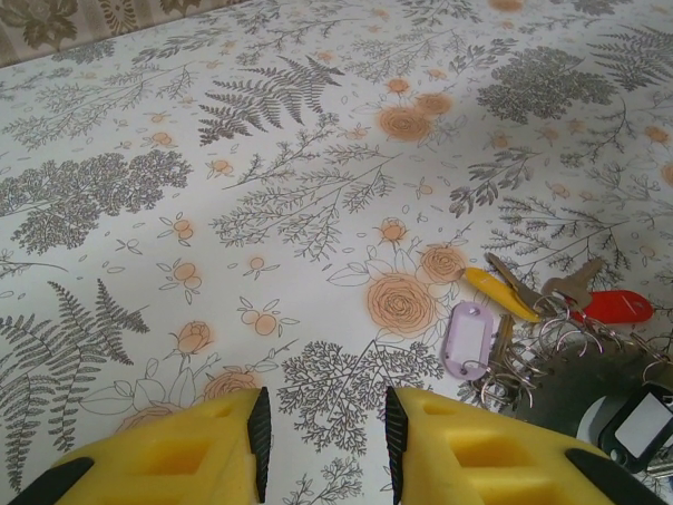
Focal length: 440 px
**Seen from the camera, which direction should I sweep my arm to get from the red tag seen at 612,306 over to the lilac-tagged key seen at 466,352: right or left?**
Left

**Should a hand pushing the lilac-tagged key seen at 466,352 toward the gripper rest on its right side, camera's view?**
Yes

